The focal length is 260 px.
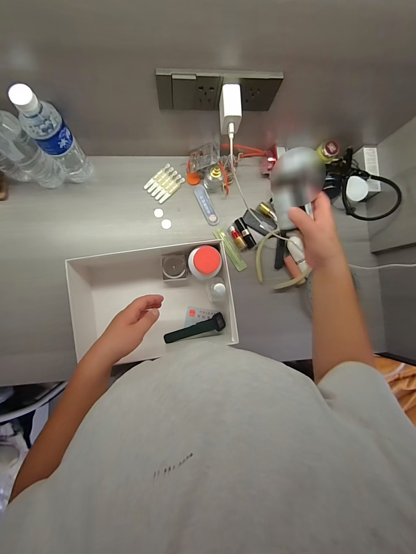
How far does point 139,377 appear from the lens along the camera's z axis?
0.328 metres

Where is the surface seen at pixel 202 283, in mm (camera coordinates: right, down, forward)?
(-13, 16, 603)

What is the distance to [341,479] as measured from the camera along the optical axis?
0.205 meters

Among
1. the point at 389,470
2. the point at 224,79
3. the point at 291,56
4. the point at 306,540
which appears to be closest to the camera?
the point at 306,540

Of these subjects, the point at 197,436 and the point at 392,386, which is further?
the point at 392,386

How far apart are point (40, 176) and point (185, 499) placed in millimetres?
608

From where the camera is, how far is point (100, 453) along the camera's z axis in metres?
0.246

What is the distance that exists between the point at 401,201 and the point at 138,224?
1.898 feet

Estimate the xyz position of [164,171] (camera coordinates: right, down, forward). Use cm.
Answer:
(-10.2, -24.7, 61.1)

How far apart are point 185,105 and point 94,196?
293mm

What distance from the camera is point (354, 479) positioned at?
0.206 metres

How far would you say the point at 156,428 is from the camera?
0.259 meters

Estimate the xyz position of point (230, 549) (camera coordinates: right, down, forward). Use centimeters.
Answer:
(1.5, 18.3, 17.5)

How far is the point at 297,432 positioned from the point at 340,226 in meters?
0.627

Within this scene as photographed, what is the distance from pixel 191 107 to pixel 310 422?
0.496 meters

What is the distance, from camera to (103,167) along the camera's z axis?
0.599m

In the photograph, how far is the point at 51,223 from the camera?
60.9 cm

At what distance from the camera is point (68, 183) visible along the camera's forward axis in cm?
59.2

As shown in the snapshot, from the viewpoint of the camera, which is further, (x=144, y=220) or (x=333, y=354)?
(x=144, y=220)

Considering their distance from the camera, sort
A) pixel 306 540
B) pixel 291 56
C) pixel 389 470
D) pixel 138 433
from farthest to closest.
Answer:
1. pixel 291 56
2. pixel 138 433
3. pixel 389 470
4. pixel 306 540

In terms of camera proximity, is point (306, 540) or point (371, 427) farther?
point (371, 427)

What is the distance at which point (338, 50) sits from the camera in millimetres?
514

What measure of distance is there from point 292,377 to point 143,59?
568 millimetres
